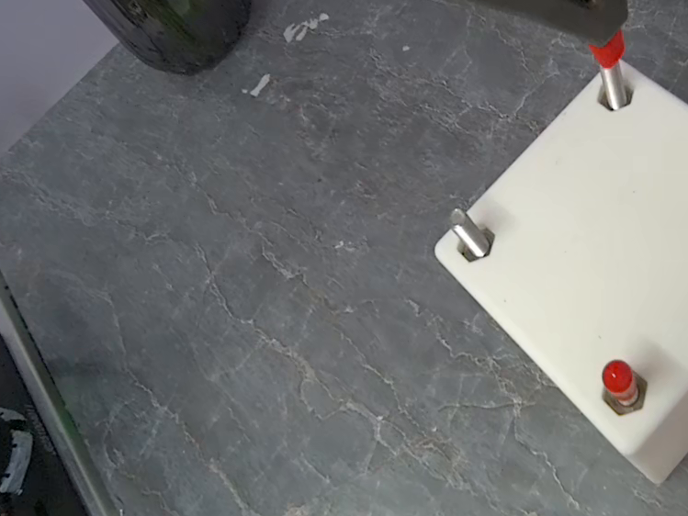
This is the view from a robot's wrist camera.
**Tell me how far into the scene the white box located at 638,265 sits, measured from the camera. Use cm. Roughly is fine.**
Roughly 20 centimetres

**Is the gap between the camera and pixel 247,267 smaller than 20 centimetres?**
No

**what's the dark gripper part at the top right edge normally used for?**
Gripping objects

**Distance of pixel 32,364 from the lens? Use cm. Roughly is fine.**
Roughly 51 centimetres

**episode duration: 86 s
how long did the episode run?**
The episode ran for 86 s.

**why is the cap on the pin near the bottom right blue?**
It's red, not blue.

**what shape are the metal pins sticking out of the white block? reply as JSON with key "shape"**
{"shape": "cylindrical"}

